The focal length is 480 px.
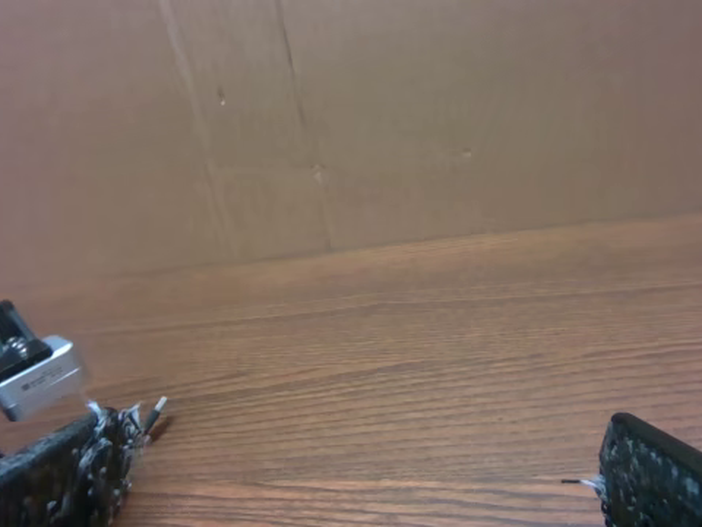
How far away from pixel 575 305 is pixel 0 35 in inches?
29.48

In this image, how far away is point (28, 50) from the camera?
61.4 centimetres

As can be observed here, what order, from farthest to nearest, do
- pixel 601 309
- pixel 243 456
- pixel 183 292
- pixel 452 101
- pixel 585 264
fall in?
1. pixel 183 292
2. pixel 452 101
3. pixel 585 264
4. pixel 601 309
5. pixel 243 456

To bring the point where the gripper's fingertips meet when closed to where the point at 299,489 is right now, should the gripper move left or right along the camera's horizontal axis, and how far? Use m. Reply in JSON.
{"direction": "left", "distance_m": 0.038}

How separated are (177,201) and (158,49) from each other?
19.6cm

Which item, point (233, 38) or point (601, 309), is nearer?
point (601, 309)

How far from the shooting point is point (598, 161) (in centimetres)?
55.4

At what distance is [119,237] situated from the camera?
0.72 meters

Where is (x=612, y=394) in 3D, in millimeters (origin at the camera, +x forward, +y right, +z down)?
(328, 186, 93)

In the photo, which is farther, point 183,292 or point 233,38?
point 183,292

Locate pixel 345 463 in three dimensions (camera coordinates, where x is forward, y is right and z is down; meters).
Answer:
(0.327, -0.003, 0.137)

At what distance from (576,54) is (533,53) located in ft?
0.15

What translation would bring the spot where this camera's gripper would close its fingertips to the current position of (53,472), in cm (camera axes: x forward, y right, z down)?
(-2.2, -4.9, -0.3)

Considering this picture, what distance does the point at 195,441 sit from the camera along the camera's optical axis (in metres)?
0.38

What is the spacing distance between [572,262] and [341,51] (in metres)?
0.35

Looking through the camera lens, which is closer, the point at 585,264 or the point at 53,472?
the point at 53,472

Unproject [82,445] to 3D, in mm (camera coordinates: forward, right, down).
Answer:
(80, -44, 30)

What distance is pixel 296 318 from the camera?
0.52m

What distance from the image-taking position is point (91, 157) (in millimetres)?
666

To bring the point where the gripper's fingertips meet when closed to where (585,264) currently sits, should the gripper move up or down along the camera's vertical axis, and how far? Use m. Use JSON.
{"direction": "up", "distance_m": 0.034}

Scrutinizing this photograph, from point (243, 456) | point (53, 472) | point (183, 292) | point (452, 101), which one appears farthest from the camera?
point (183, 292)

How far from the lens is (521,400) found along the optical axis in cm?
34.2

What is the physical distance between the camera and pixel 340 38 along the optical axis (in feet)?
1.79

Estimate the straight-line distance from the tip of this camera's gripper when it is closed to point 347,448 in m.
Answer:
0.26

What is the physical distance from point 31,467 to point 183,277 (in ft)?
2.13

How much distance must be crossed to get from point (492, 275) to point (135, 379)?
0.38m

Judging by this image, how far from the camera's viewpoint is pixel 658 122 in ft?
1.72
